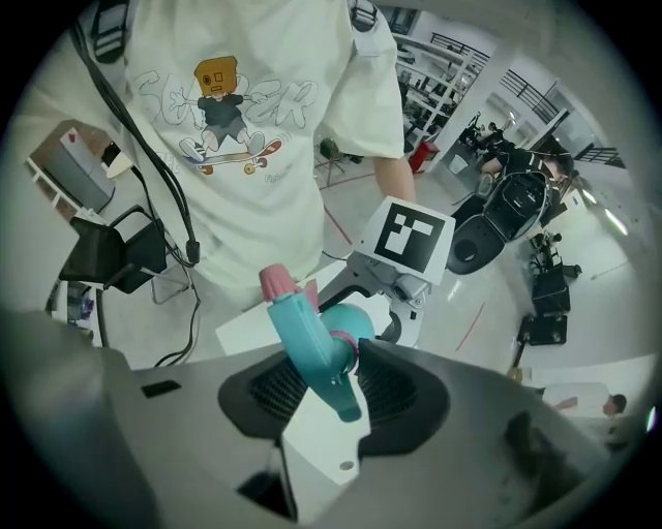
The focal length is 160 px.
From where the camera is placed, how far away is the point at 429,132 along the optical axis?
5.576ft

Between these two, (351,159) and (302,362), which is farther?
(351,159)

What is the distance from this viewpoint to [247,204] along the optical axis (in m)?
0.215

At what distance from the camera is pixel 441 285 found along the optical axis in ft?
5.226

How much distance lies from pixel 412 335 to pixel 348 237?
4.734ft

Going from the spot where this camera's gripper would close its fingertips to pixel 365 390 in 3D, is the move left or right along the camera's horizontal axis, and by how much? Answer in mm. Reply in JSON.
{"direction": "right", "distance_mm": 29}

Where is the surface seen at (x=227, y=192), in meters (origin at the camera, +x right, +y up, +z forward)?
(-0.154, 0.104, 0.185)

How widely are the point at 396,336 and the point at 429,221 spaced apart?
0.128 m

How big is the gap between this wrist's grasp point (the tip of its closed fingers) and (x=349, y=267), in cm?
10.1

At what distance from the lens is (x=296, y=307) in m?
0.064

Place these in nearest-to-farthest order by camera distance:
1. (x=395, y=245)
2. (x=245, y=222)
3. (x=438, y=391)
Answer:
(x=438, y=391), (x=395, y=245), (x=245, y=222)

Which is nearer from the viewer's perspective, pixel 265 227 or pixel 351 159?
pixel 265 227

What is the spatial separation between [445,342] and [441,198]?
2101 millimetres

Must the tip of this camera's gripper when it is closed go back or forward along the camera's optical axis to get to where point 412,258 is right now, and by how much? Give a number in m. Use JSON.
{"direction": "forward", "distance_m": 0.026}

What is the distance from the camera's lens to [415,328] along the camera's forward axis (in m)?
0.157

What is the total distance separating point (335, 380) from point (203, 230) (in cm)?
30.0

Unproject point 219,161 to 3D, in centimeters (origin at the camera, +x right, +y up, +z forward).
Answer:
(-14.6, 13.1, 14.9)

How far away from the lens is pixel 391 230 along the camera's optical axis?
13.9cm

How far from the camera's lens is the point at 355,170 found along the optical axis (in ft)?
6.247

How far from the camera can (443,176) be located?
218.5cm

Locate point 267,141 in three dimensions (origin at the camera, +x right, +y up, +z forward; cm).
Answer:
(-8.9, 16.3, 16.3)

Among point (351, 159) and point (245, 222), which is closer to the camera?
point (245, 222)

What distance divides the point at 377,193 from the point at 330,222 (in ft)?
2.579

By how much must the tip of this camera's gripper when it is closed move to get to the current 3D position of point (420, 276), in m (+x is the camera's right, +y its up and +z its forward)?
(0.085, 0.043, 0.025)

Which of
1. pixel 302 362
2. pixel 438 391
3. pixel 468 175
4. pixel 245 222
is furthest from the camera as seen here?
pixel 468 175

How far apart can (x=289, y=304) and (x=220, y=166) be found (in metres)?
0.212

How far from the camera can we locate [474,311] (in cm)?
158.4
